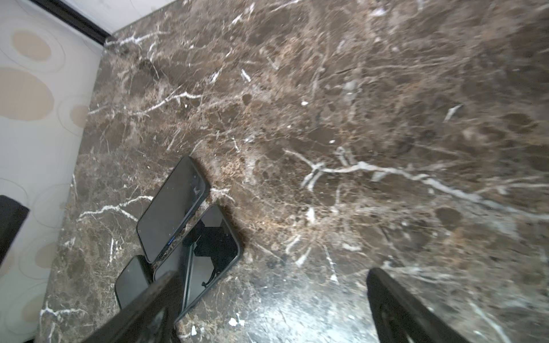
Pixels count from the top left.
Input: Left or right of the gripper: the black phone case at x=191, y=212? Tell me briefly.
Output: Left, judging by the image.
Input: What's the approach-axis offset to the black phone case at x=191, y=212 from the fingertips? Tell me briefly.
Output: Roughly 0.15 m ahead of the tips.
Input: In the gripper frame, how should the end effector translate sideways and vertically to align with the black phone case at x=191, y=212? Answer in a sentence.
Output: You'd move 0.11 m to the left and 0.08 m down.
